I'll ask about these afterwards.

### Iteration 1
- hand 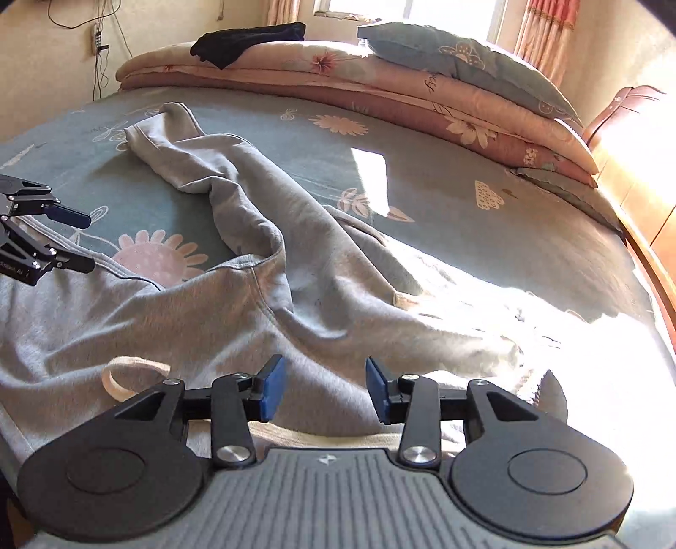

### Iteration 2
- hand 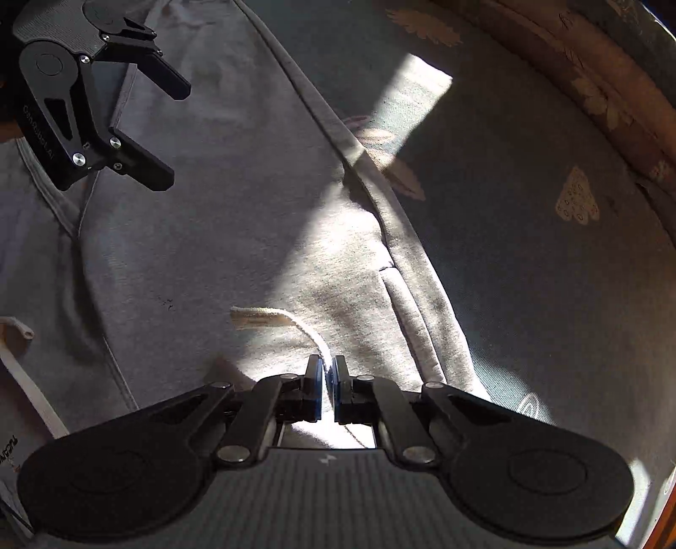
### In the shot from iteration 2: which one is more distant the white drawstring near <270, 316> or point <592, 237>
point <592, 237>

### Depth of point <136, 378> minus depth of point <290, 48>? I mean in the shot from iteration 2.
-5.4 inches

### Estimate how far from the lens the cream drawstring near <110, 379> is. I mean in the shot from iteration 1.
7.7 inches

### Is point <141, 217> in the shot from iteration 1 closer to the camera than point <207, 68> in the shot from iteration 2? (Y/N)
N

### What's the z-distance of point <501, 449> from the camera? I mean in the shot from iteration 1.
2.1 inches

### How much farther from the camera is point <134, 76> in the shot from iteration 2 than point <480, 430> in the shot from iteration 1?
7.9 inches

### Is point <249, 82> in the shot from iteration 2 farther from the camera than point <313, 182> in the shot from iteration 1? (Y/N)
N

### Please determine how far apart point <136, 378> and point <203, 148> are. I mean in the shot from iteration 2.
7.6 inches

